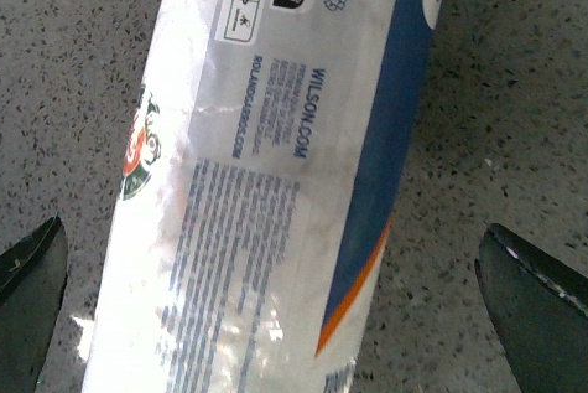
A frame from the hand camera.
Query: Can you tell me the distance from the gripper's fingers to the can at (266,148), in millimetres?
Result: About 18 millimetres straight-line.
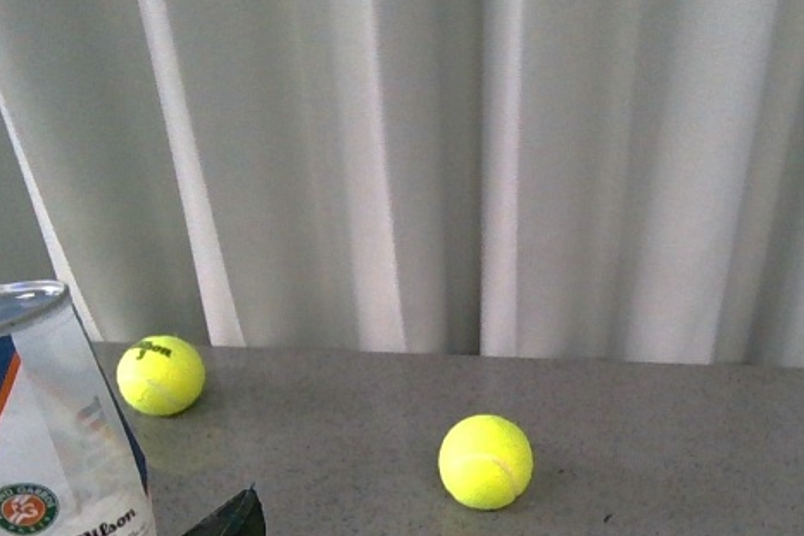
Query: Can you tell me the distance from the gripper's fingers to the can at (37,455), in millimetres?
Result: About 270 millimetres straight-line.
